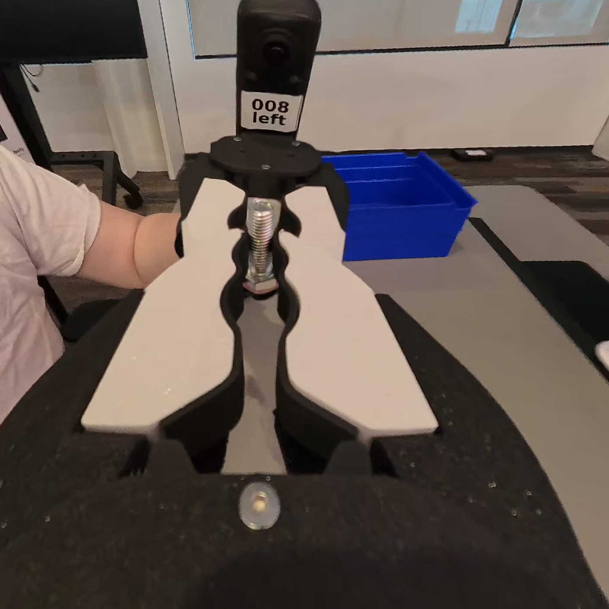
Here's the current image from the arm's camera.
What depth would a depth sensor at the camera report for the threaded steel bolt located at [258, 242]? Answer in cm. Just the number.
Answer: 12.9
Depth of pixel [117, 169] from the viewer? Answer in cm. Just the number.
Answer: 161.5
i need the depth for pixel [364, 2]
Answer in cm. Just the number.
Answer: 226.4
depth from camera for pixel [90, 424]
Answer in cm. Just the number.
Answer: 6.1
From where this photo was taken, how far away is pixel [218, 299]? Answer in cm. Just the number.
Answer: 9.0
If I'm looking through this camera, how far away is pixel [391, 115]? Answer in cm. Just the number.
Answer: 272.4
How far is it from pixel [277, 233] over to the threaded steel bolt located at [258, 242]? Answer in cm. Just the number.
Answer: 1.2
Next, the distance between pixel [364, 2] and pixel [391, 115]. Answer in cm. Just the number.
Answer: 79.7
